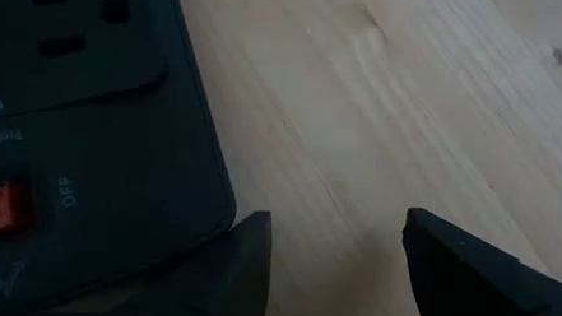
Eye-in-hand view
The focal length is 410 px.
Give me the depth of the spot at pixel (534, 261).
12 centimeters
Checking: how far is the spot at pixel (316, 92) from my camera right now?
13 centimeters
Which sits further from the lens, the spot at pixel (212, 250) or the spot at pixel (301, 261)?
the spot at pixel (301, 261)
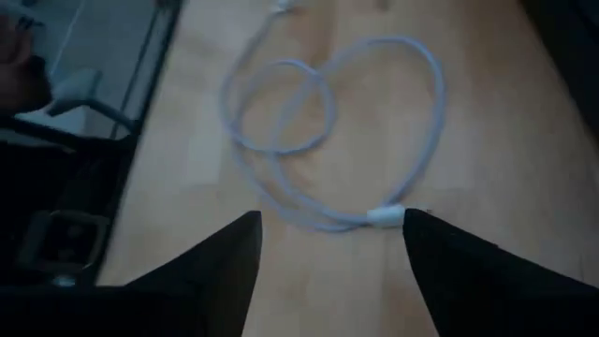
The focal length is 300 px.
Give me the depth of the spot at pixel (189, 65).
30 centimeters
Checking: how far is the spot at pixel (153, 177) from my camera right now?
27 centimeters
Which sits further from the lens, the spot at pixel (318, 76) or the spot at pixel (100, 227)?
the spot at pixel (100, 227)
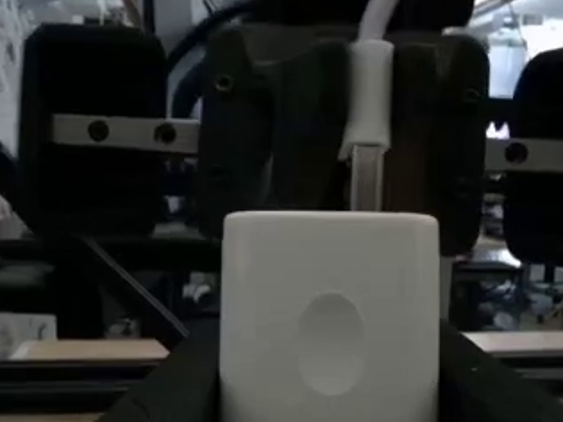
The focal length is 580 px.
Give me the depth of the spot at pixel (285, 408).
8 centimeters
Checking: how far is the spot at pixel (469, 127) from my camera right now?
15 centimeters
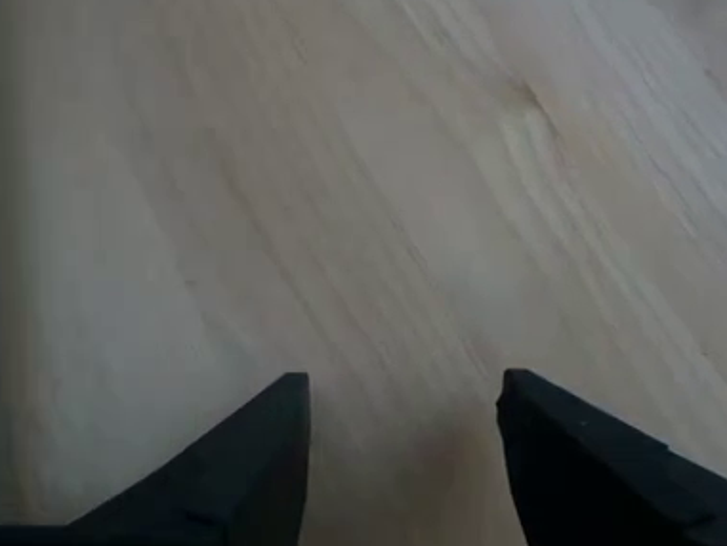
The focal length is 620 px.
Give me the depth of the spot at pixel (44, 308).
11 centimeters
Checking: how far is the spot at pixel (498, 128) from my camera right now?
14 centimeters
